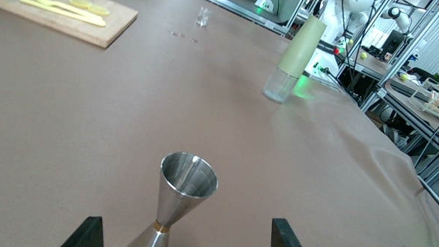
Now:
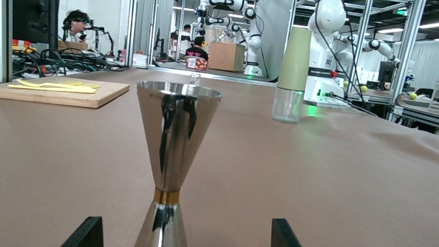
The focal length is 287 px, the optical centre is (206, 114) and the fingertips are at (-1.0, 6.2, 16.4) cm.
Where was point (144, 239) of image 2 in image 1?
[140, 245]
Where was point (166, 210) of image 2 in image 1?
[160, 235]
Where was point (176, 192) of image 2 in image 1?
[168, 227]
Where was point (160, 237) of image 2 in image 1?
out of view
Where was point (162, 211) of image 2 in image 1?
[157, 235]
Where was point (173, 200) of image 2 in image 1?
[165, 230]
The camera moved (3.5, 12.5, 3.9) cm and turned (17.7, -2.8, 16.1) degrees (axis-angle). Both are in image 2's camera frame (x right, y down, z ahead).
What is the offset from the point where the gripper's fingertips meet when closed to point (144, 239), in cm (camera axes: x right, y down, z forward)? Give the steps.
In image 1: (140, 245)
Lens distortion: small
With the camera's turn undone = (140, 245) rotated by (-17.7, 2.8, -16.1) degrees = (203, 388)
Disparity in y = 388 - 239 = 149 px
Pixels from centre = 388 - 114 = 274 px
Depth = (focal length * move down - pixels from centre * move ahead) / disparity = (287 * 12.5 - 274 * 3.9) / 149 = (3587.5 - 1068.6) / 149 = 2518.9 / 149 = 16.9 cm
Right of the camera = (x - centre x) * depth / focal length = (144 - 206) * 16.9 / 287 = -3.7 cm
Down from the camera = (y - centre y) * depth / focal length = (239 - 114) * 16.9 / 287 = 7.4 cm
From the fingertips = (right, down, depth) - fingertips = (-3.7, 7.4, 16.9) - (-1.0, 6.2, 16.4) = (-2.7, 1.2, 0.5) cm
Between the fingers? maybe
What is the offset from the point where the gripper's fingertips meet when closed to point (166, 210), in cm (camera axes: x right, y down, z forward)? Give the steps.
In image 1: (160, 235)
Lens distortion: small
With the camera's turn undone = (160, 235) rotated by (-17.7, 2.8, -16.1) degrees = (223, 366)
Disparity in y = 366 - 210 = 156 px
Pixels from centre = 366 - 114 = 252 px
Depth = (focal length * move down - pixels from centre * move ahead) / disparity = (287 * 12.5 - 252 * 3.9) / 156 = (3587.5 - 982.8) / 156 = 2604.7 / 156 = 16.7 cm
Right of the camera = (x - centre x) * depth / focal length = (166 - 206) * 16.7 / 287 = -2.3 cm
Down from the camera = (y - centre y) * depth / focal length = (210 - 114) * 16.7 / 287 = 5.6 cm
From the fingertips = (right, down, depth) - fingertips = (-2.3, 5.6, 16.7) - (-1.0, 6.2, 16.4) = (-1.3, -0.6, 0.3) cm
Between the fingers? yes
